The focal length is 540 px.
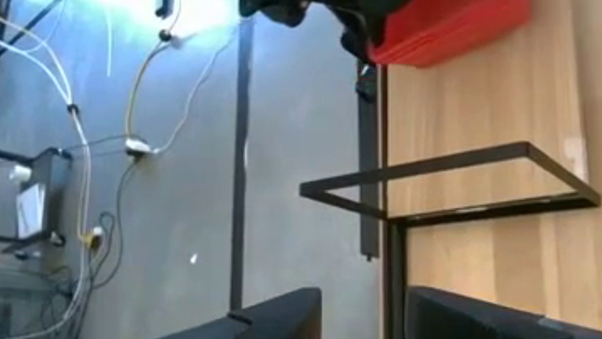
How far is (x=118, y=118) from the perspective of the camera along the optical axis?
2.905m

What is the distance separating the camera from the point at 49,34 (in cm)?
383.2

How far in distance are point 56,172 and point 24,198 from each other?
0.245 meters

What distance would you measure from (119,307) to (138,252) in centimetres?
27.2

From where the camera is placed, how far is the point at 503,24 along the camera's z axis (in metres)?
0.546

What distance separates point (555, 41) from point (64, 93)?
337.4 centimetres

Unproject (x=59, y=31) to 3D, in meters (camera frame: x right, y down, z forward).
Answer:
(-1.615, -0.916, 3.739)

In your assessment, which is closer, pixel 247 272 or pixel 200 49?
pixel 247 272

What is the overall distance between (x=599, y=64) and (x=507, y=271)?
0.217 meters

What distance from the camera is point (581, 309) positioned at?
18.56 inches

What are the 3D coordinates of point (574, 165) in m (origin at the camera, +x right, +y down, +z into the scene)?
(0.242, -0.003, 0.474)

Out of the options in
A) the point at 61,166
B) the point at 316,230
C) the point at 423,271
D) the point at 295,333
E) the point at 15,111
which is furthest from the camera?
the point at 15,111

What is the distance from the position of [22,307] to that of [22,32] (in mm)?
2229

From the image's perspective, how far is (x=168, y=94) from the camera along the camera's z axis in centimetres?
265.3

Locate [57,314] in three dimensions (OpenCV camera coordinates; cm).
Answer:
(-124.7, 74.4, 272.4)

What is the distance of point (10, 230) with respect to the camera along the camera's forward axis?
3.160 m

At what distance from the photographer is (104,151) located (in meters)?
2.913

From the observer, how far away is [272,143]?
2048mm

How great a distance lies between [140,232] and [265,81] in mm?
941

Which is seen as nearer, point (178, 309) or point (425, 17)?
point (425, 17)

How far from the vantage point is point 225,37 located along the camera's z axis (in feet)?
8.025

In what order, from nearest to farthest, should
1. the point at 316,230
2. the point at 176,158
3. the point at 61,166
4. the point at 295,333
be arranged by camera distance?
the point at 295,333 → the point at 316,230 → the point at 176,158 → the point at 61,166

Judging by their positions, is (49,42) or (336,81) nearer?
(336,81)
